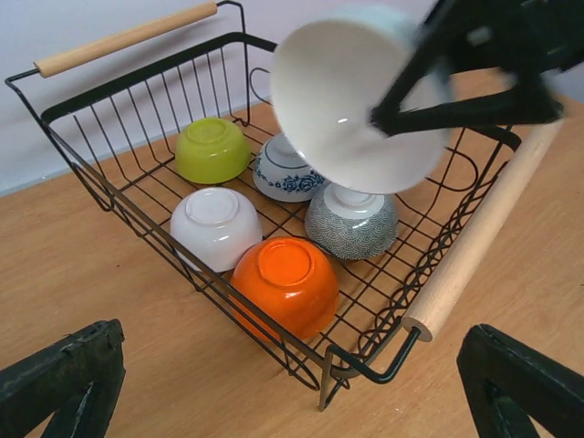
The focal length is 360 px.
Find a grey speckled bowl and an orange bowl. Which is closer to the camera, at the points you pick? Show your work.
Grey speckled bowl: pixel (353, 224), depth: about 40.1 cm
Orange bowl: pixel (285, 274), depth: about 34.0 cm
Compare the depths: 34.0 < 40.1
Closer to the camera: orange bowl
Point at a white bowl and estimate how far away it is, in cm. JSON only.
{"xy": [338, 64], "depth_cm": 21.0}
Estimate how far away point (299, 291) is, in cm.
33.4
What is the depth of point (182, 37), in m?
0.547
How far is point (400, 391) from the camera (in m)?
0.341
